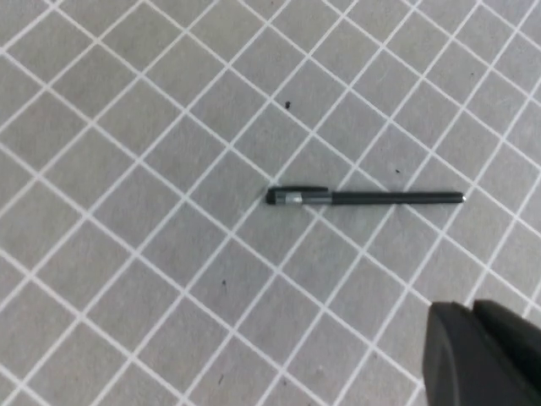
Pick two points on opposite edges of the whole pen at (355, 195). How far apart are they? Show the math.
Actual span ≈ 14.6 cm
Edge pixels: (265, 195), (463, 195)
Span in pixels = 463 - 265 = 198 px
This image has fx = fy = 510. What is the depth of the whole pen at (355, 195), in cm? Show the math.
Depth = focal length * actual span / span in pixels = 510 * 14.6 / 198 = 37.6 cm
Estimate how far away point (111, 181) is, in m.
0.327
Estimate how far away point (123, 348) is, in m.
0.298
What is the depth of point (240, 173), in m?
0.346
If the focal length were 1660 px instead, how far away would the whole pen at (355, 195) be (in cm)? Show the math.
Depth = focal length * actual span / span in pixels = 1660 * 14.6 / 198 = 122.4 cm
